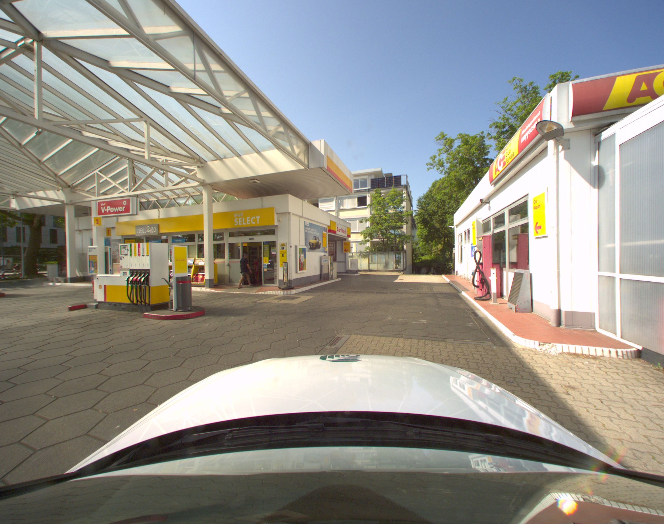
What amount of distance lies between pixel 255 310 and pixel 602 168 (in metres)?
8.11

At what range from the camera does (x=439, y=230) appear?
3539 centimetres

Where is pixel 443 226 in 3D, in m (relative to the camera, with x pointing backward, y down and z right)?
(-34.78, -4.66, 14.95)

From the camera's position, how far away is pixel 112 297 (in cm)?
730

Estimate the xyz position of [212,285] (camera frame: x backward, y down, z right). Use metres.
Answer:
(-11.96, 1.18, -5.97)

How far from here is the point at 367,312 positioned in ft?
21.9

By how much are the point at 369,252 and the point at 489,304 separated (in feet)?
62.6

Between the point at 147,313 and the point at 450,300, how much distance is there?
861cm

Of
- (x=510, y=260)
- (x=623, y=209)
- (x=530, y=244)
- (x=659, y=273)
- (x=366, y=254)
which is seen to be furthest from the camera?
(x=366, y=254)

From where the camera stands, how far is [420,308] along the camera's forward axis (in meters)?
6.89

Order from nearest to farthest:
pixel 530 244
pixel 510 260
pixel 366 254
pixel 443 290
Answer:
pixel 530 244, pixel 510 260, pixel 443 290, pixel 366 254

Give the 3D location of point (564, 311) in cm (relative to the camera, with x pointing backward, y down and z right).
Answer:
(-462, 93, 424)

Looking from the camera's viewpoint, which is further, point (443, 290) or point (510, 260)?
point (443, 290)

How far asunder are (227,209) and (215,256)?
2520mm

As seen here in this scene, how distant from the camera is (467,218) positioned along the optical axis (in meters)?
13.9

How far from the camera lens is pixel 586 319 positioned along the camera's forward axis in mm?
4517

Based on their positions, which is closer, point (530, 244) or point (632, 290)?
point (632, 290)

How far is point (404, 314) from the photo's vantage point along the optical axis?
6348 millimetres

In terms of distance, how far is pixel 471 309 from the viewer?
661 cm

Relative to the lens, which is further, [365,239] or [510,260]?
[365,239]

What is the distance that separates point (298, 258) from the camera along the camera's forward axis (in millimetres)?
12094

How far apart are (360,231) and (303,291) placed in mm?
19335

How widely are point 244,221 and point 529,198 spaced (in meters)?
10.8
